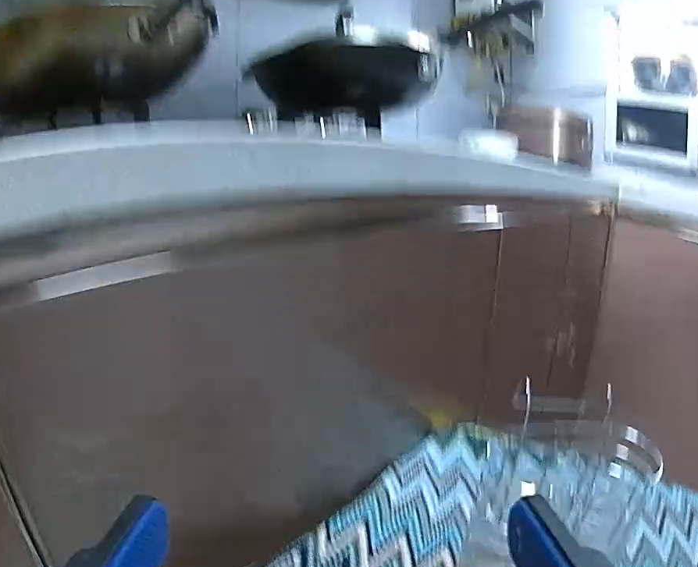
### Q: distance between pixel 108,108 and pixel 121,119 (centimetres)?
Looks like 4.8 cm.

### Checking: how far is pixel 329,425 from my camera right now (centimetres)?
Its depth is about 42.5 cm.

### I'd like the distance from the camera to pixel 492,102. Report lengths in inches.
I'd estimate 62.8 in.

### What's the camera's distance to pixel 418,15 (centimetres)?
126.3 cm.

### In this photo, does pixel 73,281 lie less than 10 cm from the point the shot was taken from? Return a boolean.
false

